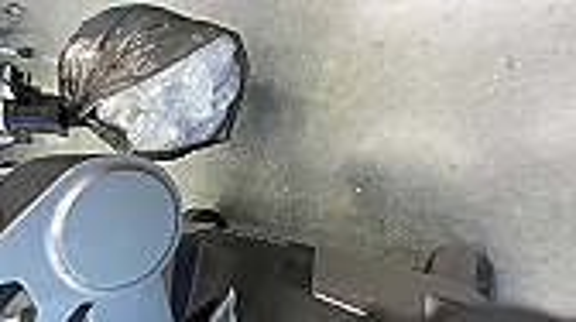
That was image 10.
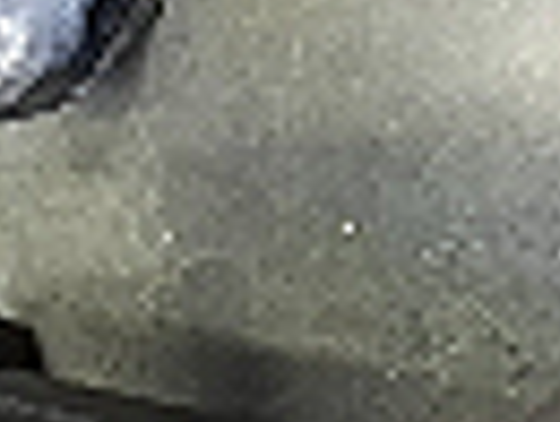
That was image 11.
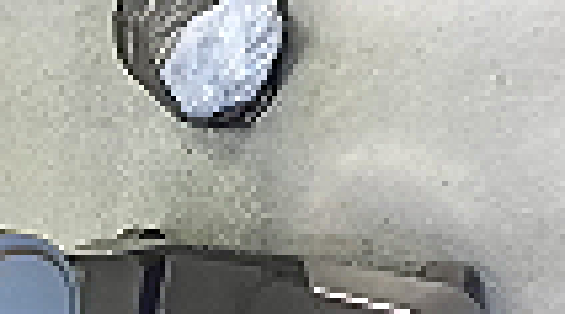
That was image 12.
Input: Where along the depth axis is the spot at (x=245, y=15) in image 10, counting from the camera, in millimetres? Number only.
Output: 754
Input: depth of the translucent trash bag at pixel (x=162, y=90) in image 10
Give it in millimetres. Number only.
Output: 475
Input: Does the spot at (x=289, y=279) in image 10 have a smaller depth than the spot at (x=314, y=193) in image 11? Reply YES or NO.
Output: YES
